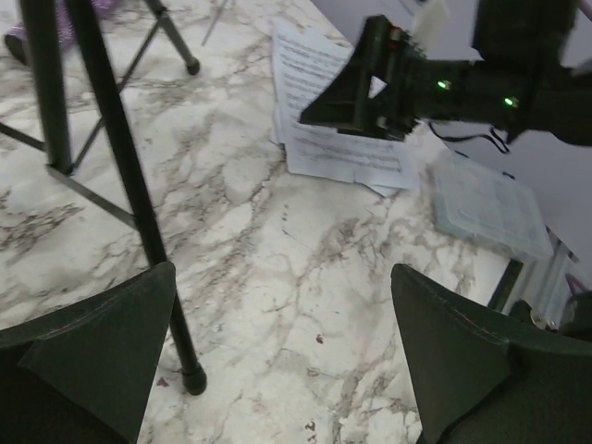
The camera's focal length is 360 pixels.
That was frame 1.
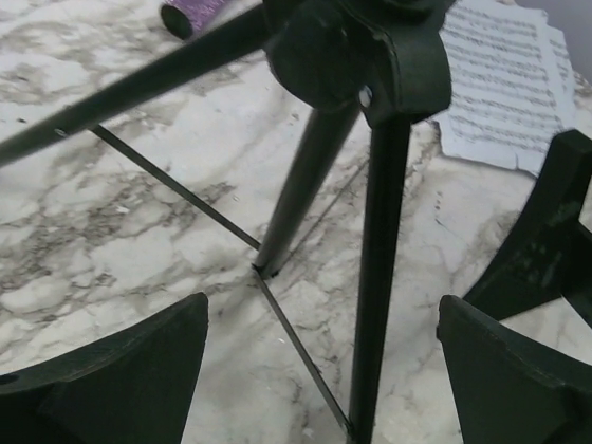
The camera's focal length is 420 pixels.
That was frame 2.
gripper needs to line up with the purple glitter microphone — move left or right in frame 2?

left

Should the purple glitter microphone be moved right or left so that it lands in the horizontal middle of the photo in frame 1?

right

